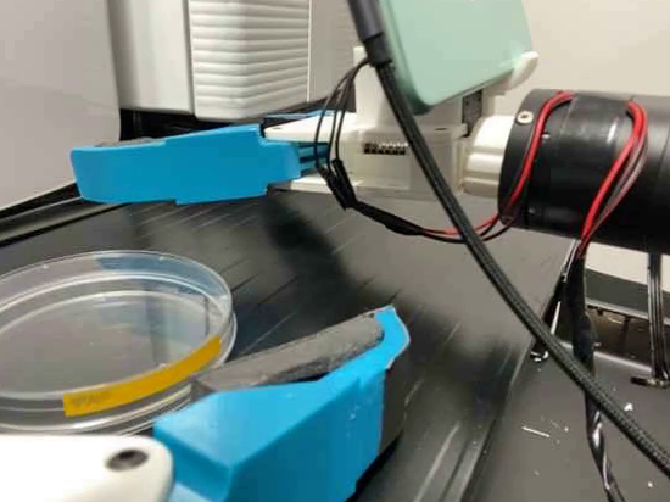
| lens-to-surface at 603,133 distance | 195 mm |
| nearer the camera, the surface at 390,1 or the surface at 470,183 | The surface at 390,1 |
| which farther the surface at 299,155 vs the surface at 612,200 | The surface at 299,155 |
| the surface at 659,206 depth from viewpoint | 189 mm |
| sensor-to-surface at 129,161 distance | 252 mm |
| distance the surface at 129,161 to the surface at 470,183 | 153 mm |
